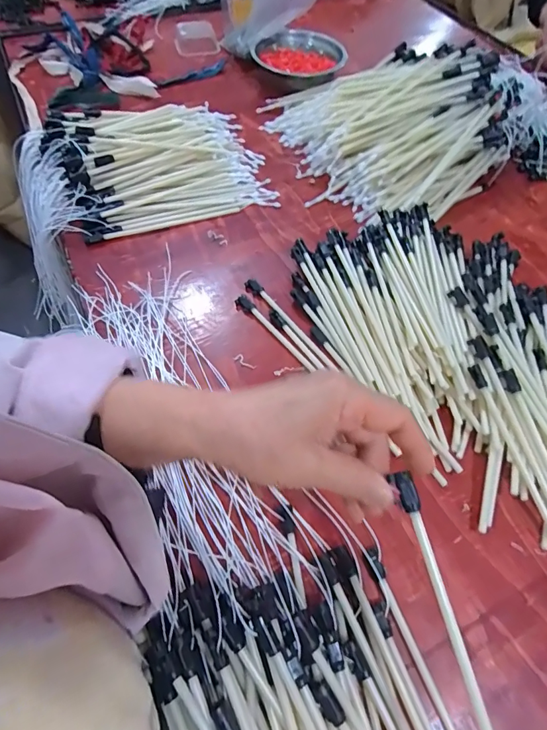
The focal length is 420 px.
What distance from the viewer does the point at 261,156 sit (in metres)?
0.630

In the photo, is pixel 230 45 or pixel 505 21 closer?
pixel 230 45

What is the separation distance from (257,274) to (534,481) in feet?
1.174

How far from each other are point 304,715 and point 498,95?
71.0 centimetres

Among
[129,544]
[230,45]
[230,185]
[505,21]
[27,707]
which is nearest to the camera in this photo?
[27,707]

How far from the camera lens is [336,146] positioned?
0.568m

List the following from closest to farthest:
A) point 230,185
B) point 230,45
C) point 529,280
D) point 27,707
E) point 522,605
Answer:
1. point 27,707
2. point 522,605
3. point 529,280
4. point 230,185
5. point 230,45

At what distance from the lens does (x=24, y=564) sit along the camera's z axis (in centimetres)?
15.7

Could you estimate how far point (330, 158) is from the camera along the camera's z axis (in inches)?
22.71

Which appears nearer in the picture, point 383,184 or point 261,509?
point 261,509

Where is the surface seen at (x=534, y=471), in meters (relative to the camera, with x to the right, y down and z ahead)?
(0.233, 0.095, 0.371)

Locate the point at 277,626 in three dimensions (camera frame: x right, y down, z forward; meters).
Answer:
(0.002, 0.177, 0.281)

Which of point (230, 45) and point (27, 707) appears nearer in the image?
point (27, 707)

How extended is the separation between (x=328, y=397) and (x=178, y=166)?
46.5 cm

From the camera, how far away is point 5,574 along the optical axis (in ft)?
0.514

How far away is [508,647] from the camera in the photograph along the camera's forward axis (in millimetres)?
310

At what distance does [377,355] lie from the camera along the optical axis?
0.421 m

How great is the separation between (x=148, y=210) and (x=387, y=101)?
0.354 m

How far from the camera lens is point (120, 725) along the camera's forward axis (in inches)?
7.23

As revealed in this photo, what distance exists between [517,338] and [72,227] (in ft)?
1.712

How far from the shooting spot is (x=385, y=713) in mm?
279

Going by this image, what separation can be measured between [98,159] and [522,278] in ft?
1.786

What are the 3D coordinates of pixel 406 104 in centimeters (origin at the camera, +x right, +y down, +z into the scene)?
(18.0, -35.3, 56.4)
